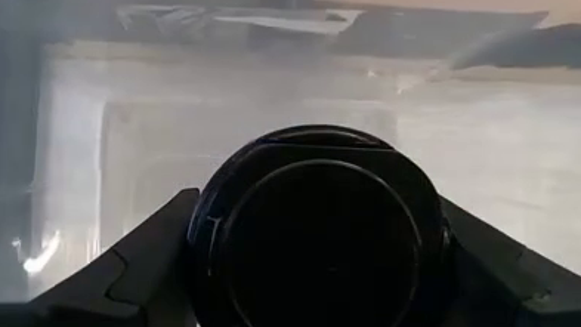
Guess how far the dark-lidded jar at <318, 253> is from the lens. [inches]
3.2 in

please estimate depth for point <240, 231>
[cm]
8.1 cm

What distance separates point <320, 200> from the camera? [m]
0.082 m

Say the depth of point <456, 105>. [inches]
9.5 in

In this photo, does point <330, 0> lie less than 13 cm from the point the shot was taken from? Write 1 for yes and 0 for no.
0

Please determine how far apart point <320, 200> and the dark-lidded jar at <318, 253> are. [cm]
0.9 cm

